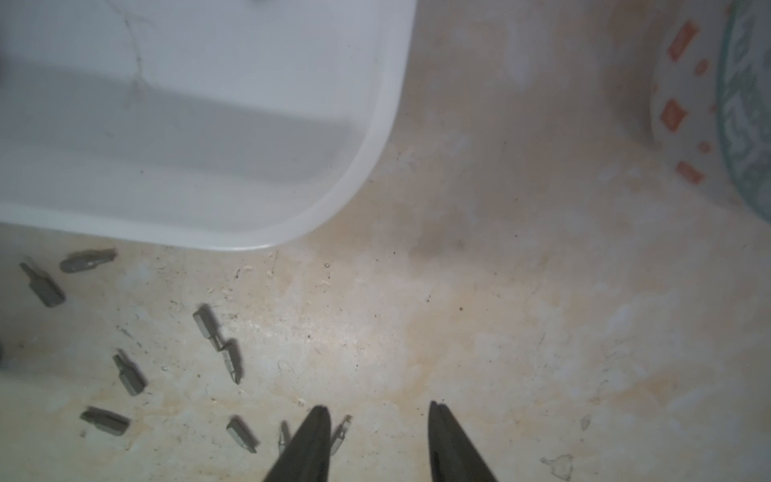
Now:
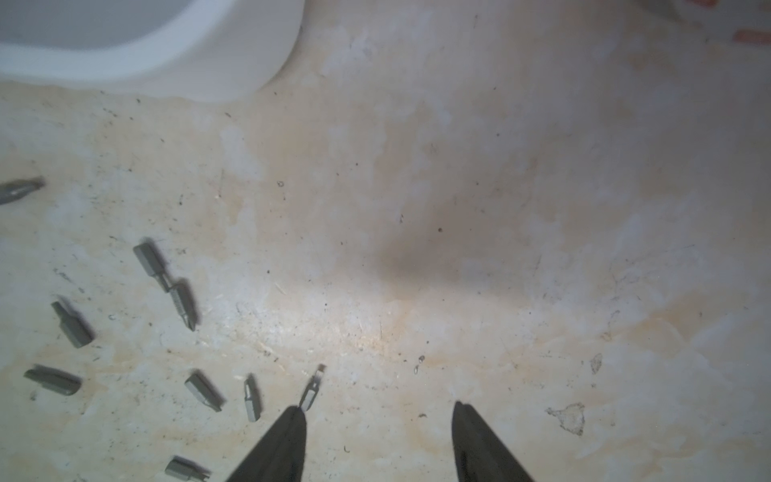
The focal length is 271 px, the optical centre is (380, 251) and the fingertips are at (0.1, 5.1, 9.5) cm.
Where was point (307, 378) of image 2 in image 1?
[335, 426]
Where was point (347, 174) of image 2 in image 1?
[385, 260]
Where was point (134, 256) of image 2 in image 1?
[192, 318]
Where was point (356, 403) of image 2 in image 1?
[376, 449]
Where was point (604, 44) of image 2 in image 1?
[607, 171]
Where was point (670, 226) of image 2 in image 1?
[653, 316]
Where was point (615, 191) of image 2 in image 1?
[610, 285]
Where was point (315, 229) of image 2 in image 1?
[354, 303]
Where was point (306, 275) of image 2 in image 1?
[342, 340]
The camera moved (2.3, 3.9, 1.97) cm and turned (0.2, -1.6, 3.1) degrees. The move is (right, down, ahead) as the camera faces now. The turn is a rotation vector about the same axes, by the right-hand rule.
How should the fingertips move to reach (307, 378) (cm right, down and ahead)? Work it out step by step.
In image 1: (335, 426)
Lens distortion: small, but non-square pixels can throw off triangulation
Depth by eye ≈ 15.4 cm
Right of the camera ≈ -4.2 cm
Down from the camera ≈ 6.8 cm
Offset = (right, down, depth) − fingertips = (-4.2, 6.8, 15.4) − (0.1, 5.1, 9.5) = (-4.3, 1.7, 5.9) cm
If I closed now, would that point be between the fingertips? no
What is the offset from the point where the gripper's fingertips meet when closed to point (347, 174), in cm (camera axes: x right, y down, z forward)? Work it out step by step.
In image 1: (385, 260)
Lens distortion: small
Corrected for the turn = (385, 260) rotated by (-0.2, 1.6, -3.1) degrees = (393, 260)
Shift in y = 260 − 174 = 86 px
Pixels from centre = 260 − 251 = 9 px
Depth = (focal length × move down − pixels from centre × move ahead) / shift = (271 × 3.9 − 9 × 1.97) / 86 = (1056.9 − 17.73) / 86 = 1039.17 / 86 = 12.1 cm
Right of the camera ≈ -1.5 cm
Down from the camera ≈ -3.2 cm
Offset = (right, down, depth) − fingertips = (-1.5, -3.2, 12.1) − (0.1, 5.1, 9.5) = (-1.6, -8.3, 2.6) cm
If I closed now, would that point be between the fingertips? no
